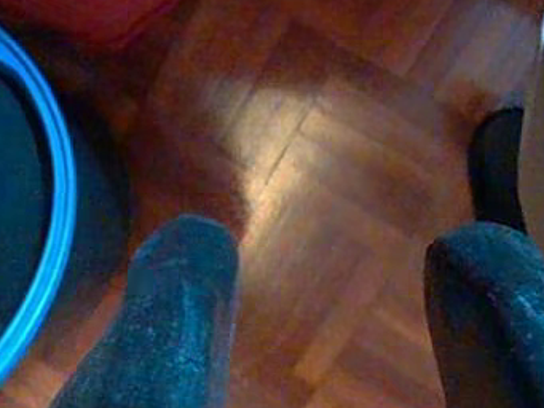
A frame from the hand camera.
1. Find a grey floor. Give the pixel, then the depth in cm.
I can't spot any grey floor.
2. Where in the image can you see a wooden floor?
(313, 236)
